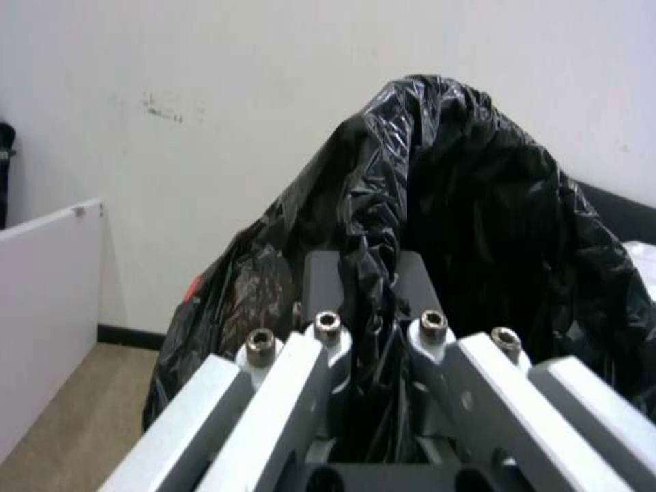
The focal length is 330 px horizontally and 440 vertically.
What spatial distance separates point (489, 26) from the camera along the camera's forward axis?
1219 millimetres

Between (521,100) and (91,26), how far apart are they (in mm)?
1532

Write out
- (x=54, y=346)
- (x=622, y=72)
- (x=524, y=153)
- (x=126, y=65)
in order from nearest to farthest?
(x=524, y=153) → (x=54, y=346) → (x=126, y=65) → (x=622, y=72)

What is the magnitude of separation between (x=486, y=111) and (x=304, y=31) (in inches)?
43.09

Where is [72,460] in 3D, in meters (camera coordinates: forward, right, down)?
(0.787, -0.606, 0.386)

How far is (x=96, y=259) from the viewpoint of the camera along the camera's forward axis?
1.09 metres

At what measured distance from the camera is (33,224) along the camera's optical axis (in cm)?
76.0

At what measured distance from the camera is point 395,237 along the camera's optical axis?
0.371ft

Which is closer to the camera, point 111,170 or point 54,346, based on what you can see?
point 54,346

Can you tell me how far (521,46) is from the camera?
1.25 m

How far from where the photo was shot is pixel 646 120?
4.598ft

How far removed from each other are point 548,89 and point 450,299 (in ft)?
4.72

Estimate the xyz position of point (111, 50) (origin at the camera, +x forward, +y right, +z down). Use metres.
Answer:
(1.061, -0.689, -0.467)

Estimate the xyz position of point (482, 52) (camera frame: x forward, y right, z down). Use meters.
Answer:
(1.239, 0.586, -0.538)

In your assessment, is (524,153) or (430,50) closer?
(524,153)

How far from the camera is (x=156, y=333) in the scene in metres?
1.21

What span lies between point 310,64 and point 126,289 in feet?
2.92

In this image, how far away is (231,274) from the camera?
158 mm

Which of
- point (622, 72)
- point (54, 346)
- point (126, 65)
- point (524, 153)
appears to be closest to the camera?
point (524, 153)

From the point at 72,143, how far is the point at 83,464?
755mm

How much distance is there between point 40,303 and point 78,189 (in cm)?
41.2

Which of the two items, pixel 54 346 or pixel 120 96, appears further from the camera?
pixel 120 96

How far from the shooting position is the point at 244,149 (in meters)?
1.19
